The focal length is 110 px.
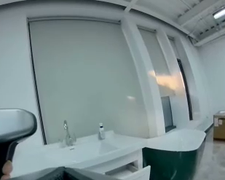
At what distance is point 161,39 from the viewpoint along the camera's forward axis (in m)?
2.504

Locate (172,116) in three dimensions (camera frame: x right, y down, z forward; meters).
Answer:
(1.288, 0.492, 2.364)

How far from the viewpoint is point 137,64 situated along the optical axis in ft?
6.128

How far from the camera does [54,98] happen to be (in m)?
1.073

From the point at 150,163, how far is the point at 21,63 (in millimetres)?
1538

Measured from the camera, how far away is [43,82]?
1.051 metres

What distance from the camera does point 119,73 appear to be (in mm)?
1667

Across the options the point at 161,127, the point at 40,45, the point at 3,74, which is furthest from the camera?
the point at 161,127

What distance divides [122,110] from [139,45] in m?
1.067

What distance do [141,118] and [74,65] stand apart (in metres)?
1.208

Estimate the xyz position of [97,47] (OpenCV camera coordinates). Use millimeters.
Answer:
(-189, -616, 1592)

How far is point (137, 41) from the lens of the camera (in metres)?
1.869

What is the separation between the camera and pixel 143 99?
70.42 inches

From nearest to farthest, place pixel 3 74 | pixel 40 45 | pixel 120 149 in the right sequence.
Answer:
pixel 120 149 < pixel 3 74 < pixel 40 45

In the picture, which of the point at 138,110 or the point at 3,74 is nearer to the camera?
the point at 3,74

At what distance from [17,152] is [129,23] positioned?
239.3 cm

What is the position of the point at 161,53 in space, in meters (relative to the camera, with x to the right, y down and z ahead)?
(1.046, -0.771, 2.458)

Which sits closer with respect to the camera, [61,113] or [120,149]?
[120,149]

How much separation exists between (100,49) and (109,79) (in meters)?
0.446

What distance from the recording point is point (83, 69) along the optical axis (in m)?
1.370

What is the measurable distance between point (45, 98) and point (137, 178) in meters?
1.093

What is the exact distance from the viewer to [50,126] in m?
0.964

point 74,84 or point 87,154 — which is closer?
point 87,154
